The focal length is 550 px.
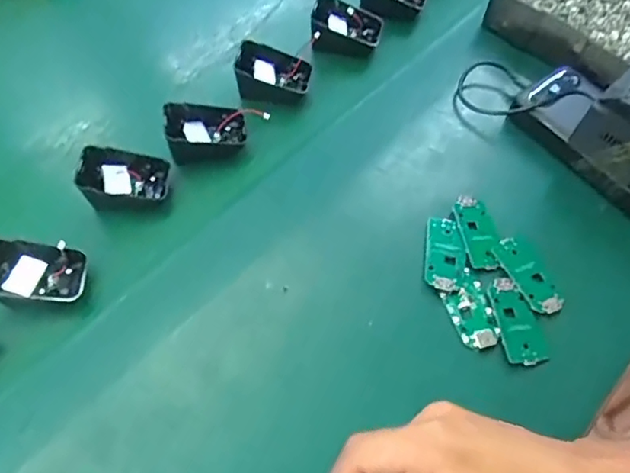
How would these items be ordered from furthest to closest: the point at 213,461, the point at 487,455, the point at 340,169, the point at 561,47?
the point at 561,47 > the point at 340,169 > the point at 213,461 > the point at 487,455

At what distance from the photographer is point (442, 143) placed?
493 millimetres

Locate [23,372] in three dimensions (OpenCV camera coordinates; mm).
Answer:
(-208, 97, 391)

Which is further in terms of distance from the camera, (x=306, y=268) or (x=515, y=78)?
(x=515, y=78)

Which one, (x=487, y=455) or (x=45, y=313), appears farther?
(x=45, y=313)

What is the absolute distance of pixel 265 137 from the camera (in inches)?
19.86

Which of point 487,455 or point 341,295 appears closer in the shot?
point 487,455

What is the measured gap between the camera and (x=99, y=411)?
366mm

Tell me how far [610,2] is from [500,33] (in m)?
0.108

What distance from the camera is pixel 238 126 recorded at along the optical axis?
1.598 ft

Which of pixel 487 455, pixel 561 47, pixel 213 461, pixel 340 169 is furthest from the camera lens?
pixel 561 47

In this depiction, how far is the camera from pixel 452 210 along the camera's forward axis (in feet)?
1.474

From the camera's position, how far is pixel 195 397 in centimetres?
38.6

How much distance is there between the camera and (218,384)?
39.1 cm

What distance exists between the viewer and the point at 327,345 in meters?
0.404

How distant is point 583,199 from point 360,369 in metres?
0.239

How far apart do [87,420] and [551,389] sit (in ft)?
1.030

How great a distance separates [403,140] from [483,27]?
0.568ft

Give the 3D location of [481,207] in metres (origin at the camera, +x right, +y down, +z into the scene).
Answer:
(0.135, -0.023, 0.452)

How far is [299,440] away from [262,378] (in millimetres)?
51

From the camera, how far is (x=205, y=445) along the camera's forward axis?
38.2cm

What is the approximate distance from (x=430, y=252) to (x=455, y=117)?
153 millimetres

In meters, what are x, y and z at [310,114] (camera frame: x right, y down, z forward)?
(-0.004, -0.112, 0.511)
